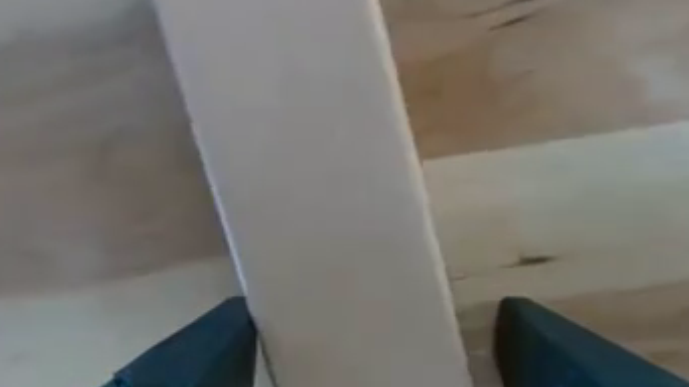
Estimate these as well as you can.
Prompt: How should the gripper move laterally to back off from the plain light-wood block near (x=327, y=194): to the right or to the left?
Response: right

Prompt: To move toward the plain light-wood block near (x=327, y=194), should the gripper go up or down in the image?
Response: up

